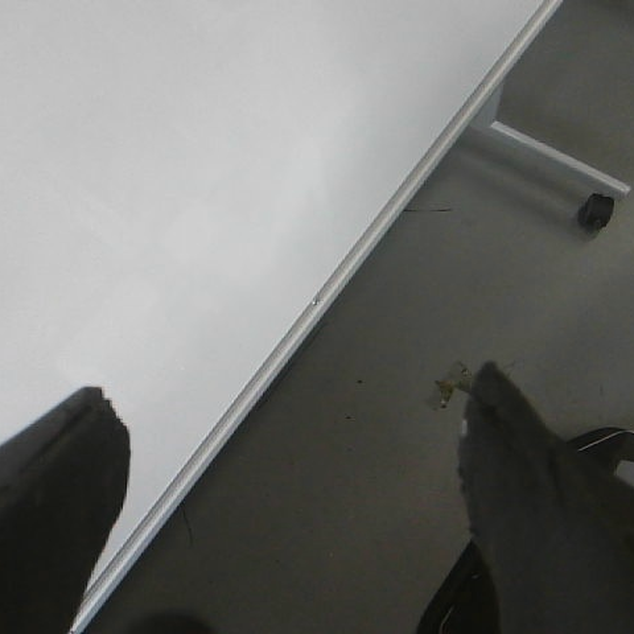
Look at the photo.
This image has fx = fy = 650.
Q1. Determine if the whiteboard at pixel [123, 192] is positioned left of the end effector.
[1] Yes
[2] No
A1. [1]

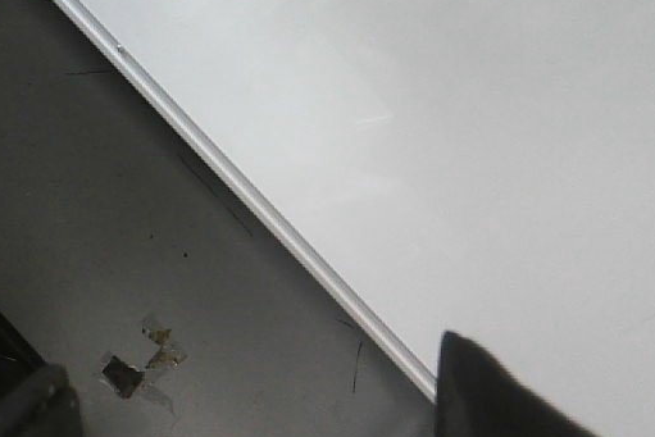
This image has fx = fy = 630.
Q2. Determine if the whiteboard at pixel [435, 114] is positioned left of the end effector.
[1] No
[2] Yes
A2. [1]

